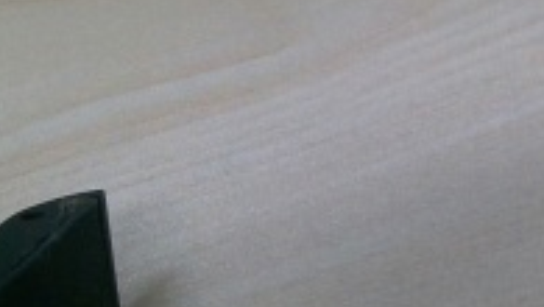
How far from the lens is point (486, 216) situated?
10.1 cm

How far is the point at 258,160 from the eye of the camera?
0.113m

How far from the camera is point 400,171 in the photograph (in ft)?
0.354

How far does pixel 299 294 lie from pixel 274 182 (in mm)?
21

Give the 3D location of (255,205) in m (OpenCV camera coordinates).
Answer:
(-0.003, 0.009, 0.109)

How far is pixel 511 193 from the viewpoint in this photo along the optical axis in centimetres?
10.3

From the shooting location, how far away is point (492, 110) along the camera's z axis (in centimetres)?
11.1

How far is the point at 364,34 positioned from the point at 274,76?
20 millimetres

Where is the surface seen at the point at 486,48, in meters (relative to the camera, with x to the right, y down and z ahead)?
(0.043, -0.021, 0.118)

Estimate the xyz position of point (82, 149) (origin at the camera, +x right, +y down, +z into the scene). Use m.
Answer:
(-0.035, -0.001, 0.119)

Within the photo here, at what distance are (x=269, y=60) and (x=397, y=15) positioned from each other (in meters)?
0.028

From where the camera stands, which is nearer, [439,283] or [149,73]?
[439,283]

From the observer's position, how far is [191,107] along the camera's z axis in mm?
121

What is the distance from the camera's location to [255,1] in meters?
0.132

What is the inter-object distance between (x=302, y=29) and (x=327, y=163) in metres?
0.032

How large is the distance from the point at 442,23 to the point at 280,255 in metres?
0.059

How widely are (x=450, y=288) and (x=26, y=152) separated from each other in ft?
0.269

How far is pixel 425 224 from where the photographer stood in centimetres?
10.2

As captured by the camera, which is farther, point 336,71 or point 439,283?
point 336,71

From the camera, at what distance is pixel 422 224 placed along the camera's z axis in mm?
102
